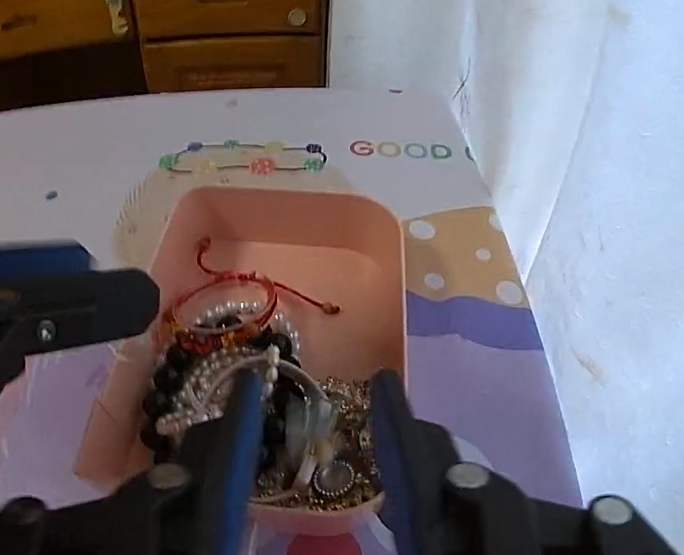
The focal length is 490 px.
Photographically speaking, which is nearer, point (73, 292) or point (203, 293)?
point (73, 292)

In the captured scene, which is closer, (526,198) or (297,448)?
(297,448)

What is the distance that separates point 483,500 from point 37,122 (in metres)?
0.499

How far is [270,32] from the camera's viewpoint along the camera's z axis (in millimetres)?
775

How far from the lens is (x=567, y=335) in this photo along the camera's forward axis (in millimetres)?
229

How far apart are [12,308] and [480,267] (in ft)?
0.897

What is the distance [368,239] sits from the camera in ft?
0.962

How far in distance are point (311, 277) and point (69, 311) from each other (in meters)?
0.192

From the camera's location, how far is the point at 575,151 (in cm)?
20.7

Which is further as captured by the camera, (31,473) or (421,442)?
(31,473)

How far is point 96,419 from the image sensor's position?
180mm

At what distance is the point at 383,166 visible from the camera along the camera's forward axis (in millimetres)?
366

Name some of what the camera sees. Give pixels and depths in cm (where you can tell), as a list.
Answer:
- pink plastic tray (393, 265)
- table (34, 186): 33.9 cm
- flower-bead bracelet (246, 159)
- red cord bracelet (234, 285)

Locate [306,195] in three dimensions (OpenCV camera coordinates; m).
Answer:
(-0.020, -0.046, 0.275)

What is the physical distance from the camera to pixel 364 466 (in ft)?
0.676

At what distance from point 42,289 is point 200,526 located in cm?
7.0

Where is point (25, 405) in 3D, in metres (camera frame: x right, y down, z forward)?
(-0.175, 0.074, 0.224)

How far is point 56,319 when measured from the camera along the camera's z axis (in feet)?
0.330
